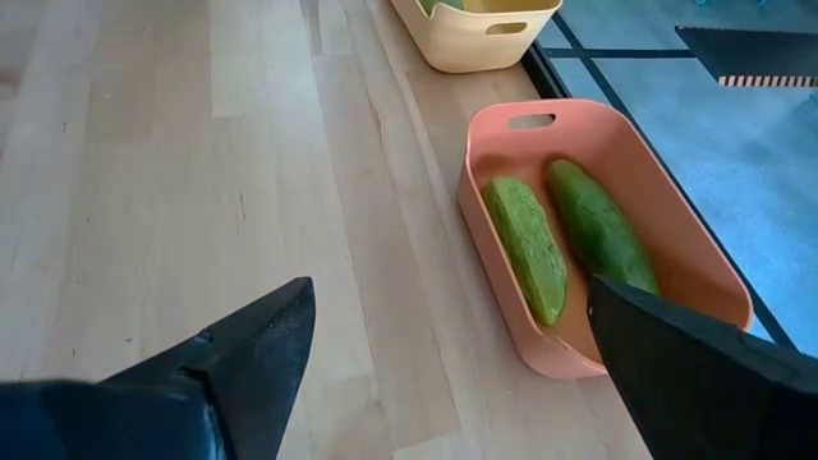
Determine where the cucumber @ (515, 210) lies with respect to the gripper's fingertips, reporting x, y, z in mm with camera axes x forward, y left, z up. (203, -69, 34)
